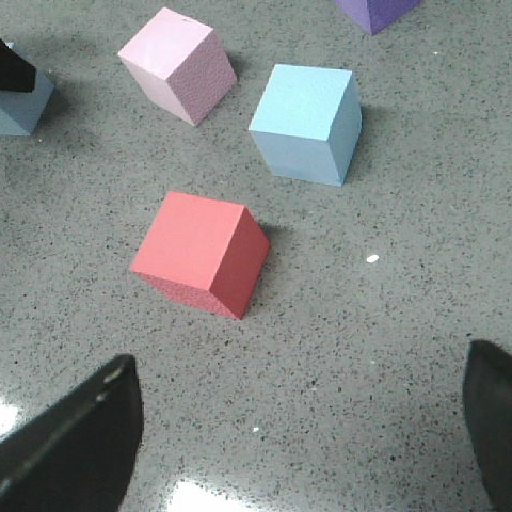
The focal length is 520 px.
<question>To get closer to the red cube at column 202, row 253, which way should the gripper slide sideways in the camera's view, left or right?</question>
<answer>left</answer>
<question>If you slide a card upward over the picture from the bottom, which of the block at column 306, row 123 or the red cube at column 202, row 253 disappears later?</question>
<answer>the block</answer>
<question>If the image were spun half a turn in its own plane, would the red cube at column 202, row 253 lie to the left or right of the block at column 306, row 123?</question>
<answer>right</answer>
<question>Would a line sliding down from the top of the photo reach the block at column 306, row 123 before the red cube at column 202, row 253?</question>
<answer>yes</answer>
